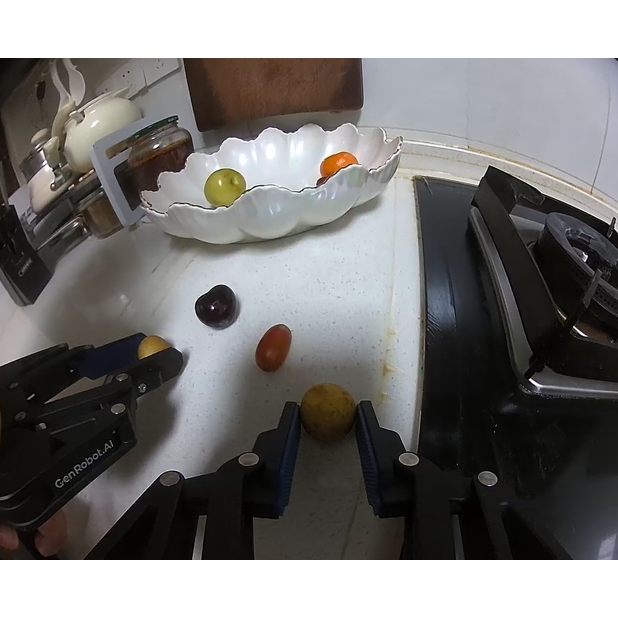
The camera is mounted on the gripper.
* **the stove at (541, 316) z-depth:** 95 millimetres
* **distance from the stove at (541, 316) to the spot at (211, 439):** 183 millimetres
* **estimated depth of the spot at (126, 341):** 147 millimetres
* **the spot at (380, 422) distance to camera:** 118 millimetres
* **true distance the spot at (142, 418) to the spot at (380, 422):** 145 millimetres
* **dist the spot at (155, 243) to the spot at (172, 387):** 225 millimetres
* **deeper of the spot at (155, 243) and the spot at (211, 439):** the spot at (155, 243)
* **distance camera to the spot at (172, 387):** 150 millimetres
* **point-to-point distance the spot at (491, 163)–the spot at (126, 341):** 471 millimetres
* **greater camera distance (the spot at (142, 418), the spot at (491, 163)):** the spot at (491, 163)
